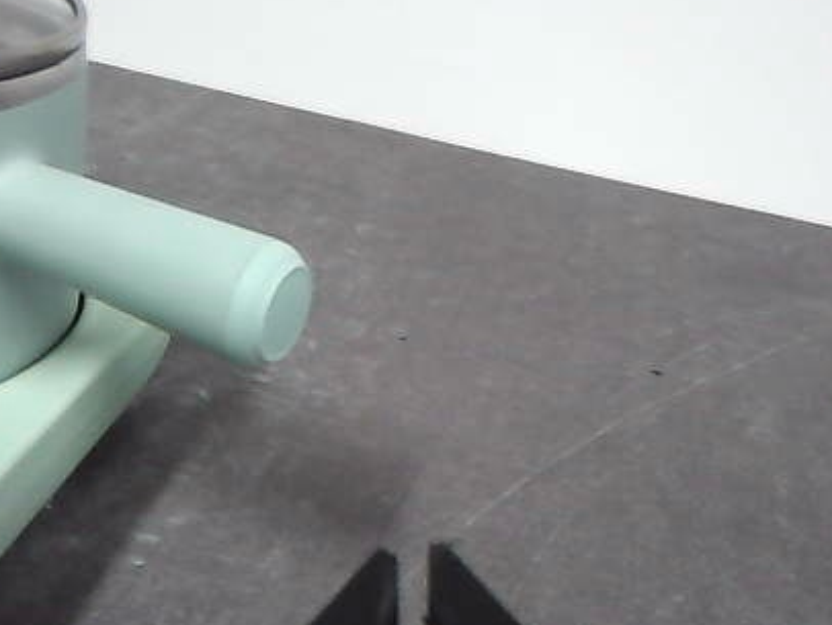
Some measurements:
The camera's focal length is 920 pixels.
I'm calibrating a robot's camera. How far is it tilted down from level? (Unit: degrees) 28
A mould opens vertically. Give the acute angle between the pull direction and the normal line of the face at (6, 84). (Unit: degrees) 82
